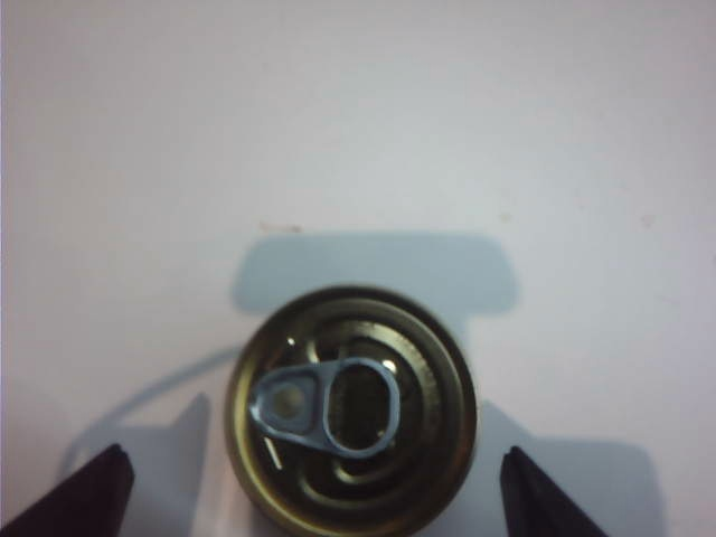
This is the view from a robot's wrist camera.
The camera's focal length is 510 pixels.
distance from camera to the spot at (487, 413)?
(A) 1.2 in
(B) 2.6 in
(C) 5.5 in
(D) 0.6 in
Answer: C
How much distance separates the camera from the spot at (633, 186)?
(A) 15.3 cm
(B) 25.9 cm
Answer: A
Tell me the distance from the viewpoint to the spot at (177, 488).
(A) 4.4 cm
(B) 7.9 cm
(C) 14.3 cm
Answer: C
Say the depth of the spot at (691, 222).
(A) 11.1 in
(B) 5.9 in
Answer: B
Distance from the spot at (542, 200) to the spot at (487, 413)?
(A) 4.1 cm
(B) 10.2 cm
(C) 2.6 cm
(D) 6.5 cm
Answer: D
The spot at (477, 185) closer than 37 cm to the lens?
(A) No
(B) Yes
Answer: B
